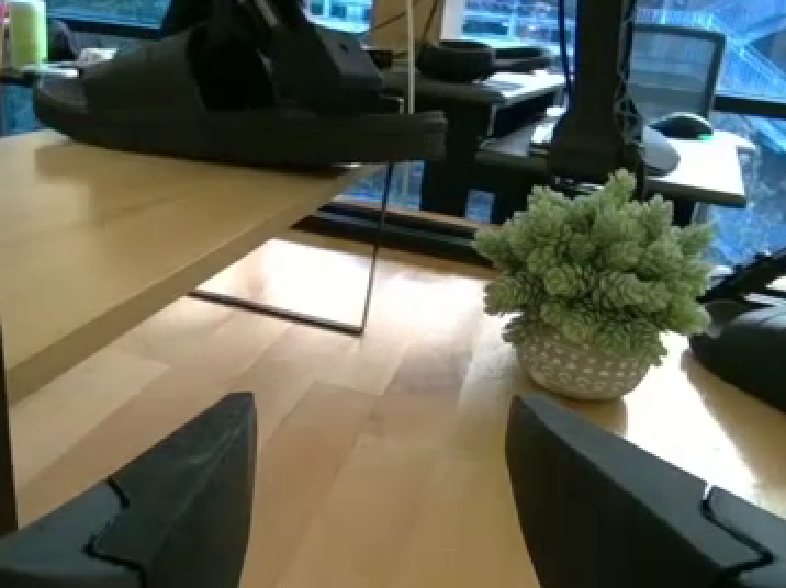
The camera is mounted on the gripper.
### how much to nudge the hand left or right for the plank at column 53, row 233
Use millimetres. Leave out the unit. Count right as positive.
-115

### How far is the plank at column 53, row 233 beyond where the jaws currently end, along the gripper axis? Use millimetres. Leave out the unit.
171

